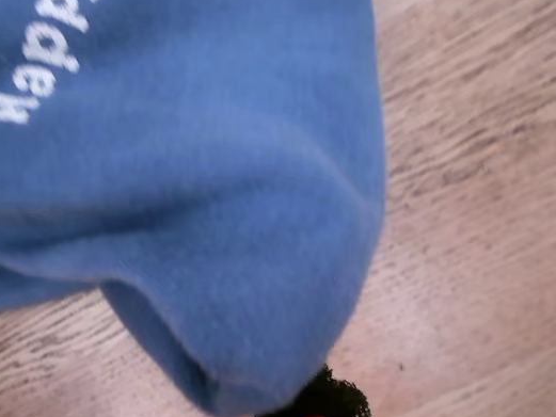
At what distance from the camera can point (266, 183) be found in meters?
0.11

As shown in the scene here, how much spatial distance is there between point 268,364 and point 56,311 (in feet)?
0.33

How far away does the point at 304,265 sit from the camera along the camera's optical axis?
0.11m

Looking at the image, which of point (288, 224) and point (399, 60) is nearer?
point (288, 224)

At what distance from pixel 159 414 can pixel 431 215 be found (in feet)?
0.44

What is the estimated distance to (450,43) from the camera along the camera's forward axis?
155 mm

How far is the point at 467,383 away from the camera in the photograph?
5.67 inches

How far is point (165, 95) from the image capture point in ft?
0.41

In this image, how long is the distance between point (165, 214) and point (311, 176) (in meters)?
0.05

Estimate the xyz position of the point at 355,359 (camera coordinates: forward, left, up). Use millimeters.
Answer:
(143, -30, -59)

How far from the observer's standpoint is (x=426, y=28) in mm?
156

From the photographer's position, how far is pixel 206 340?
0.10 metres

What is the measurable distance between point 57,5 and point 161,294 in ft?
0.37

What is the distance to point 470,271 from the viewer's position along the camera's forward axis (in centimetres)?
14.8

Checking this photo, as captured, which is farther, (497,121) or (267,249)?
(497,121)

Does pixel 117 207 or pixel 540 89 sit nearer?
pixel 117 207

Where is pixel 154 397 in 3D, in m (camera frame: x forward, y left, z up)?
(0.138, 0.050, -0.076)

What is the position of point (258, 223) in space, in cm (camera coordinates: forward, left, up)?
(11.0, 0.6, -0.5)

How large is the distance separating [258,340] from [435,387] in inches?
3.34

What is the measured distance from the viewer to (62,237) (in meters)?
0.12
